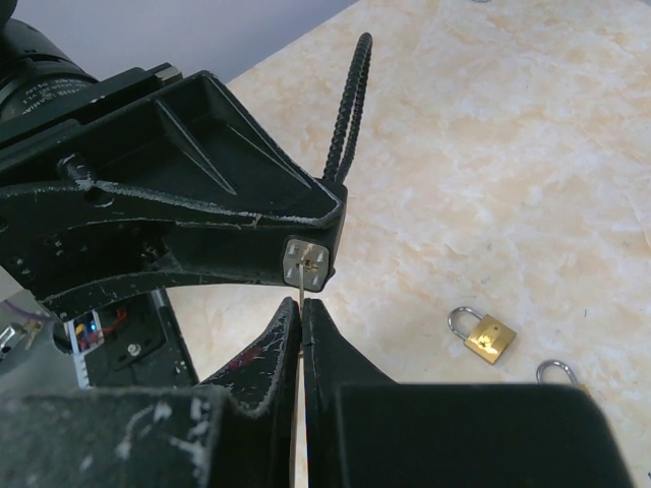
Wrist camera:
> Teleop check — nudging the hand 0.2 m forward, would it still be short of the brass padlock @ (488, 341)?
Options: Yes | No
No
> What left-right shift would put the TCP in line with the brass padlock @ (488, 341)?
Options: right 0.162 m | left 0.162 m
right 0.162 m
